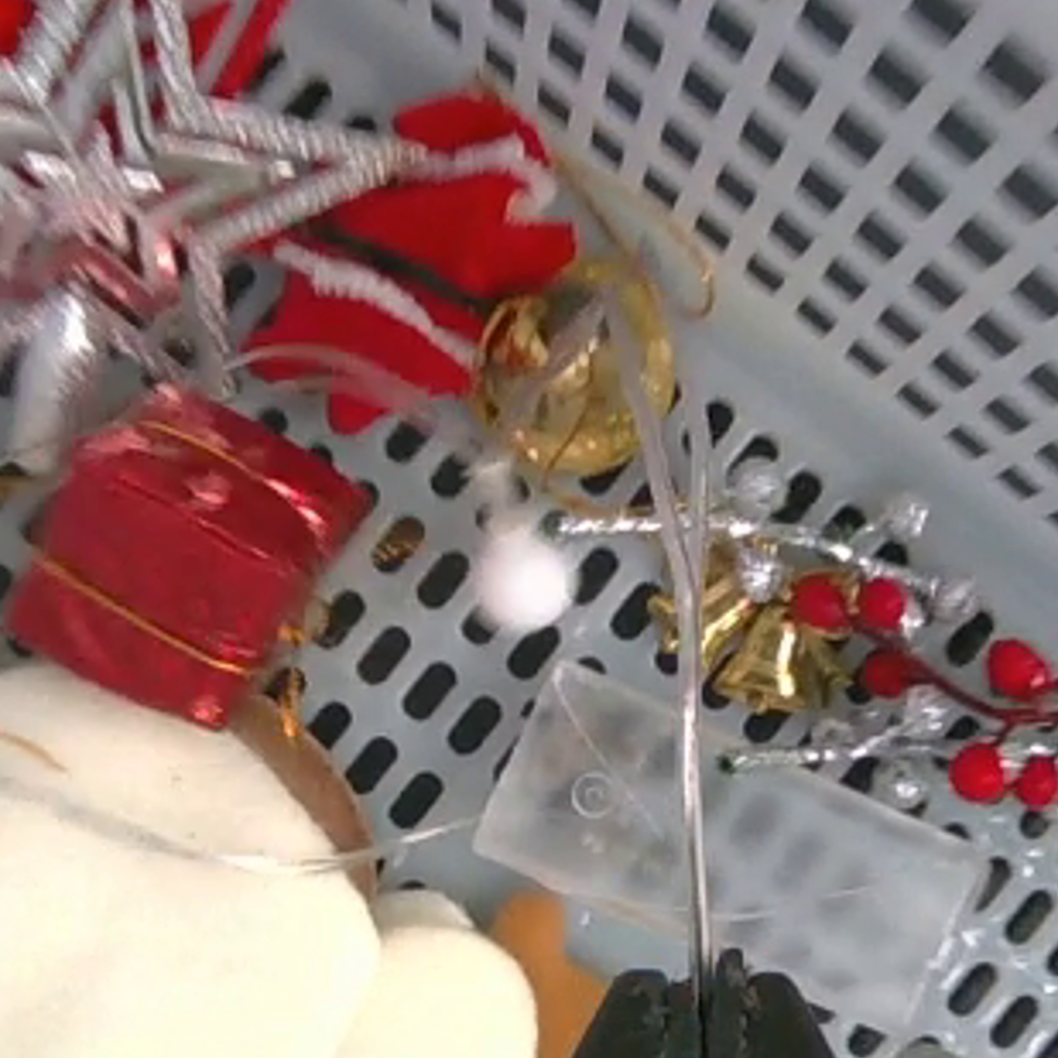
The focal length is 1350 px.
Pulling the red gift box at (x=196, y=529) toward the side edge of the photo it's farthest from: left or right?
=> right
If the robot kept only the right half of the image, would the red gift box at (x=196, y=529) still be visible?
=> no
